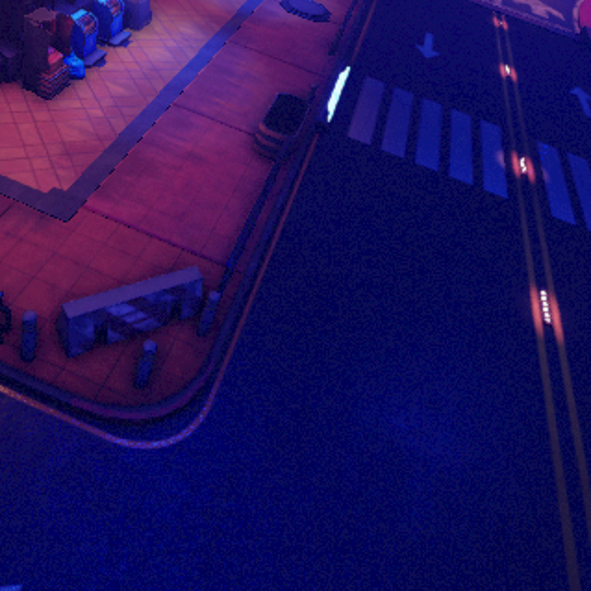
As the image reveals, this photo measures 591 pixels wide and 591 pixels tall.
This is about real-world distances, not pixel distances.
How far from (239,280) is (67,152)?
505 centimetres

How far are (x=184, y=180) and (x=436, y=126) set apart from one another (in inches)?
389

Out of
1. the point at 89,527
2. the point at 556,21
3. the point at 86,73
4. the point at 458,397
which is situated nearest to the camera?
the point at 89,527

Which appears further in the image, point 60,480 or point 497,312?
point 497,312

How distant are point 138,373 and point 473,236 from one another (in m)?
9.99

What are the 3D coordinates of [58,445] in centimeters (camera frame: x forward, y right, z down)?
(895, -355, 216)

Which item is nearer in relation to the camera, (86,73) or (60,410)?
(60,410)

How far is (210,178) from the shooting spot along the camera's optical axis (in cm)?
1377

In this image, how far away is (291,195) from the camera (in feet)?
48.1

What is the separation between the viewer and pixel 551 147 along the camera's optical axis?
21033 millimetres

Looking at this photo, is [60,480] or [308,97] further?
[308,97]

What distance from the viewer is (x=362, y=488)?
33.7ft

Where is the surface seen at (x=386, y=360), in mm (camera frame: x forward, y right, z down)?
(12174, 1690, 1150)

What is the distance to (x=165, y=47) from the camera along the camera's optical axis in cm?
1726

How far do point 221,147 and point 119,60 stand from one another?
179 inches

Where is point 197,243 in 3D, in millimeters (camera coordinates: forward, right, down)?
(12249, -2097, -1137)

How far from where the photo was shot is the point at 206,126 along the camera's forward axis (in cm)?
1512

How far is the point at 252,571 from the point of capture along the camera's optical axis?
888 cm

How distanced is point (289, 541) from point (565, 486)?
17.5 feet

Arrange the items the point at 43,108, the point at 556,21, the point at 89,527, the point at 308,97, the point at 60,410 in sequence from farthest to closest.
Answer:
the point at 556,21 → the point at 308,97 → the point at 43,108 → the point at 60,410 → the point at 89,527

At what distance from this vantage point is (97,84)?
1484cm

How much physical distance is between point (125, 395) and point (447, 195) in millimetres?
10988

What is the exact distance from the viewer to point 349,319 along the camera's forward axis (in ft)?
41.2
